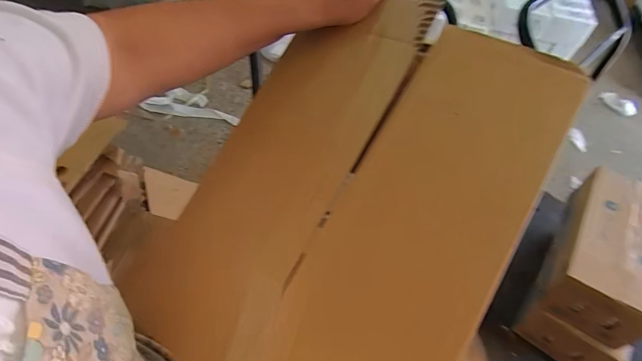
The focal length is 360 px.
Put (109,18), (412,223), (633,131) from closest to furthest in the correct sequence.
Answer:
(109,18) → (412,223) → (633,131)

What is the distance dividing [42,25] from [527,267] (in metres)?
1.43

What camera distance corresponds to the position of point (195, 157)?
5.606 ft

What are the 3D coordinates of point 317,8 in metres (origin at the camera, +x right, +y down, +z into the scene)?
(-0.004, -0.179, 0.370)

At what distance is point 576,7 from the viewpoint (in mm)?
1920

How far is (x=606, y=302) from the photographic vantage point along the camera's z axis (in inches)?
34.22

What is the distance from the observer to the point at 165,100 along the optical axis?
181.6cm

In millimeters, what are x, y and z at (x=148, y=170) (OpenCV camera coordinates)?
(-651, -37, 1331)

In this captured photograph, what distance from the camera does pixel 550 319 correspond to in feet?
3.22

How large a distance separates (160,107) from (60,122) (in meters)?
1.72

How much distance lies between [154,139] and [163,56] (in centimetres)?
157.8

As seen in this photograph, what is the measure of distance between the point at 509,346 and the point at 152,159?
1680mm

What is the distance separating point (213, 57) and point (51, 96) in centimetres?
13.9

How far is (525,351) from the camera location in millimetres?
1254

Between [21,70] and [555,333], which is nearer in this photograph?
[21,70]

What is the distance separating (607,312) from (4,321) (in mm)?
1124

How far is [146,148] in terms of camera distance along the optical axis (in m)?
1.75

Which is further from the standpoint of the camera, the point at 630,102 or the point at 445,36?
the point at 630,102

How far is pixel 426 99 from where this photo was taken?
37.2cm

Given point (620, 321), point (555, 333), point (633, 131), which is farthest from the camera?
point (633, 131)

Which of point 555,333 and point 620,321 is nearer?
point 620,321

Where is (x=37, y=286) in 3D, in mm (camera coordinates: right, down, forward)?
(-162, 61, 201)

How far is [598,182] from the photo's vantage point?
107.6 cm
